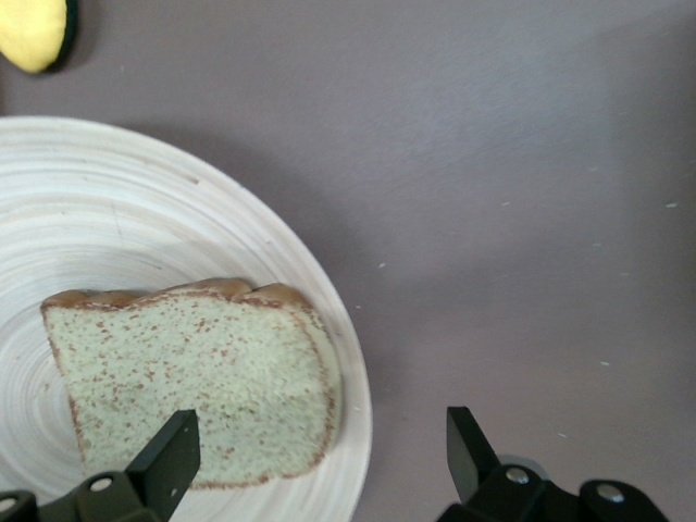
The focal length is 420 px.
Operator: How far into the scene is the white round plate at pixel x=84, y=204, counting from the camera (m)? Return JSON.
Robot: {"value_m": 0.204}
